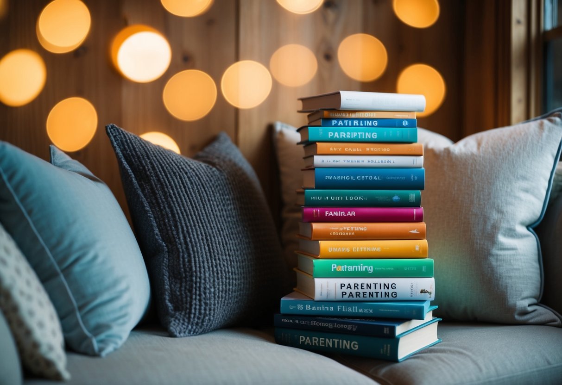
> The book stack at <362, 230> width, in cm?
I'd put it at 23 centimetres.
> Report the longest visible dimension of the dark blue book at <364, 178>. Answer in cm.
My estimate is 22 centimetres.
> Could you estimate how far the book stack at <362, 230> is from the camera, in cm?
I'd say 143 centimetres.
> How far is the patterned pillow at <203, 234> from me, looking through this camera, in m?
The patterned pillow at <203, 234> sits about 1.42 metres away.
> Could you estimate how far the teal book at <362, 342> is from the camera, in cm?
Somewhere near 135 centimetres.
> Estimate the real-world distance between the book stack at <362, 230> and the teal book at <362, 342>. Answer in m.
Looks like 0.21 metres.
